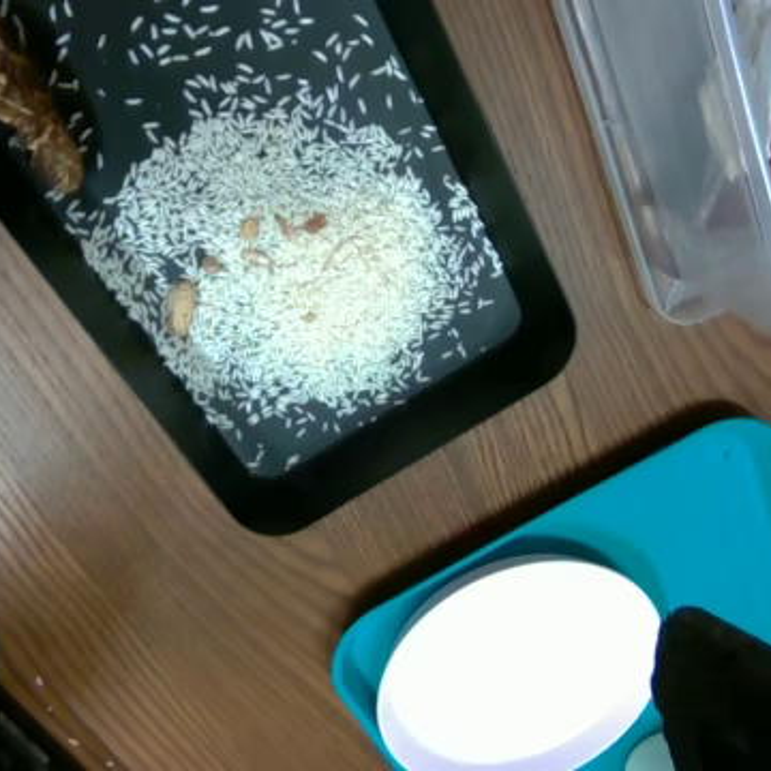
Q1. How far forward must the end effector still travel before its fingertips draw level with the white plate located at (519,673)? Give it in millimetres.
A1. ~253 millimetres.

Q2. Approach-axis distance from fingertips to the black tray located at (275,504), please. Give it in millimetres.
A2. ~235 millimetres.

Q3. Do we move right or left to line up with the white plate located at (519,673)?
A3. Right.

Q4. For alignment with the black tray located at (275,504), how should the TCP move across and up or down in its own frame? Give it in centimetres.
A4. Left 3 centimetres and down 15 centimetres.

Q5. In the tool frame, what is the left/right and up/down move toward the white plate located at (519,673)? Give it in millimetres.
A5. Right 124 millimetres and down 293 millimetres.

